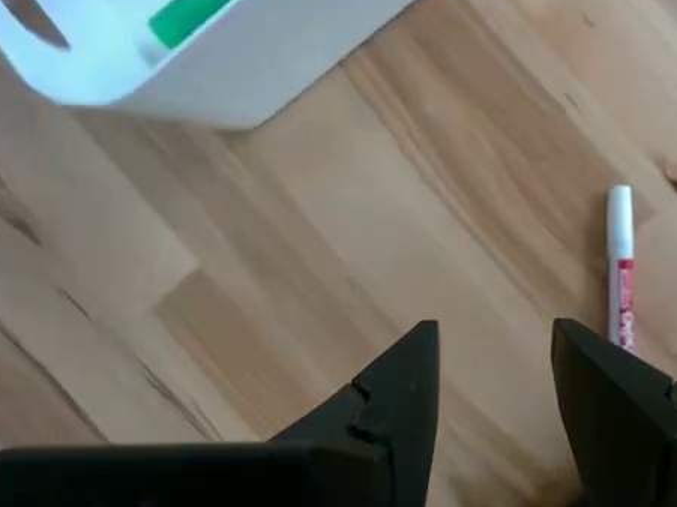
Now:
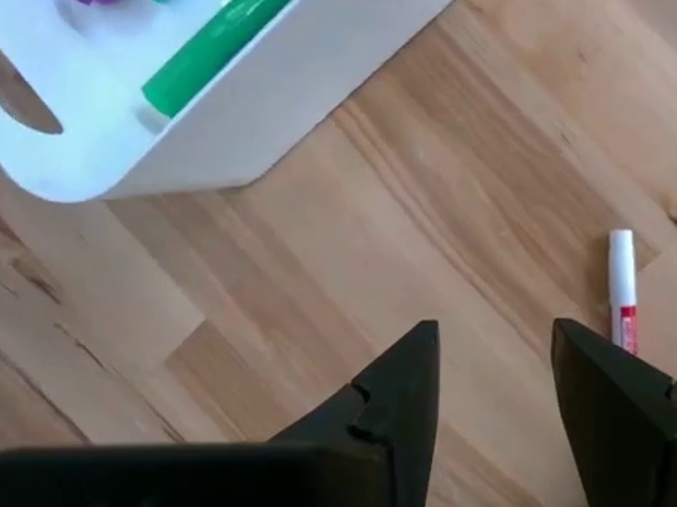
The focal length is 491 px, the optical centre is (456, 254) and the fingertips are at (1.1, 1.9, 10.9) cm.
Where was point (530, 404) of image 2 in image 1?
[527, 361]
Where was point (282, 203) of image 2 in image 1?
[288, 150]
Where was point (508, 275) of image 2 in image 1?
[509, 227]
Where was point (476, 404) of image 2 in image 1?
[474, 359]
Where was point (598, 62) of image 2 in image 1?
[604, 27]
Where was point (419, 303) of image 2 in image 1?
[421, 257]
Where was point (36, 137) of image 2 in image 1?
[45, 47]
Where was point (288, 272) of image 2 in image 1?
[290, 220]
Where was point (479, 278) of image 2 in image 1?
[481, 230]
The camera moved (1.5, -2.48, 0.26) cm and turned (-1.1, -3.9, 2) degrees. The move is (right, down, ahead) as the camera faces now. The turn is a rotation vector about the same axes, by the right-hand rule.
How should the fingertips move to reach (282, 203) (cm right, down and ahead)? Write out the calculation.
In image 1: (288, 150)
Lens distortion: small
With the camera's turn undone = (288, 150) rotated by (1.1, 3.9, -2) degrees = (320, 148)
Disparity in y = 148 - 203 = -55 px
Pixels from centre = 148 - 254 = -106 px
Depth = (focal length × move down - pixels from centre × move ahead) / disparity = (491 × (-2.48) - (-106) × 0.26) / (-55) = (-1217.68 - (-27.56)) / (-55) = -1190.12 / (-55) = 21.6 cm
Right of the camera = (x - centre x) × depth / focal length = (282 - 456) × 21.6 / 491 = -7.7 cm
Down from the camera = (y - centre y) × depth / focal length = (203 - 254) × 21.6 / 491 = -2.2 cm
Offset = (right, down, depth) - fingertips = (-7.7, -2.2, 21.6) - (1.1, 1.9, 10.9) = (-8.8, -4.1, 10.7) cm
Between the fingers? no
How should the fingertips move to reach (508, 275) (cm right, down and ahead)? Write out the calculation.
In image 1: (509, 227)
Lens distortion: small
With the camera's turn undone = (509, 227) rotated by (1.1, 3.9, -2) degrees = (542, 215)
Disparity in y = 215 - 275 = -60 px
Pixels from centre = 215 - 254 = -39 px
Depth = (focal length × move down - pixels from centre × move ahead) / disparity = (491 × (-2.48) - (-39) × 0.26) / (-60) = (-1217.68 - (-10.14)) / (-60) = -1207.54 / (-60) = 20.1 cm
Right of the camera = (x - centre x) × depth / focal length = (508 - 456) × 20.1 / 491 = 2.1 cm
Down from the camera = (y - centre y) × depth / focal length = (275 - 254) × 20.1 / 491 = 0.9 cm
Offset = (right, down, depth) - fingertips = (2.1, 0.9, 20.1) - (1.1, 1.9, 10.9) = (1.0, -1.0, 9.2) cm
Between the fingers? no
